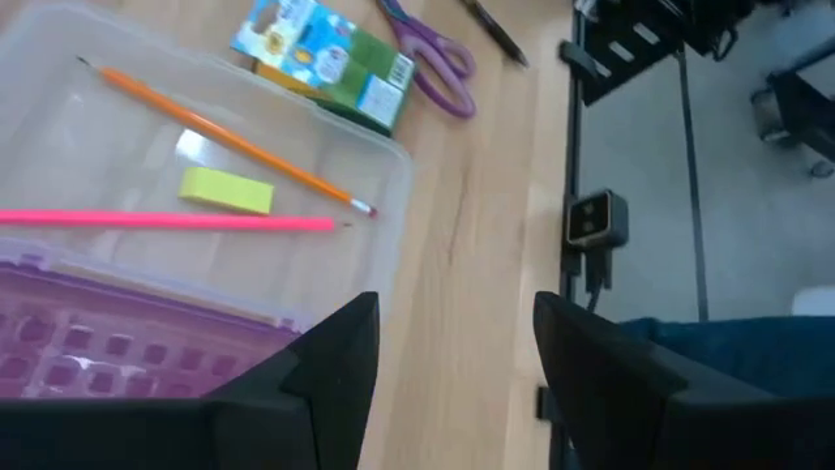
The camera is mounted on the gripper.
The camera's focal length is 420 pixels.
Question: The camera defines the axes x right, y down, z forward. What's the position of the yellow eraser relative to it in metres?
Answer: (-0.120, -0.030, 0.244)

